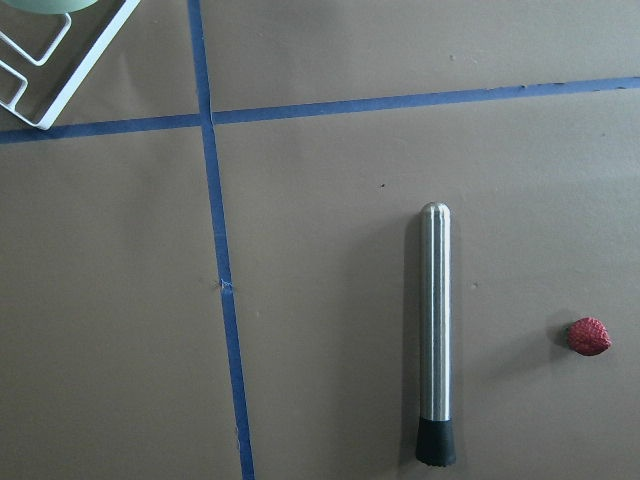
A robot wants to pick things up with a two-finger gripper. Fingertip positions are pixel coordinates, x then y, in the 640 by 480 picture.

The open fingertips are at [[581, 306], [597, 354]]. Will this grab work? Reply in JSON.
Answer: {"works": true}

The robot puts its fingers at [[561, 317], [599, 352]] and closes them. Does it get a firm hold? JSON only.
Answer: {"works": true}

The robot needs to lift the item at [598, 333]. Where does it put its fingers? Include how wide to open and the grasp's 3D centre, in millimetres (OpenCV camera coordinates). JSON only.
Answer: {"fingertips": [[571, 361], [591, 307]], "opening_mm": 49, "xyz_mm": [221, 78, 394]}

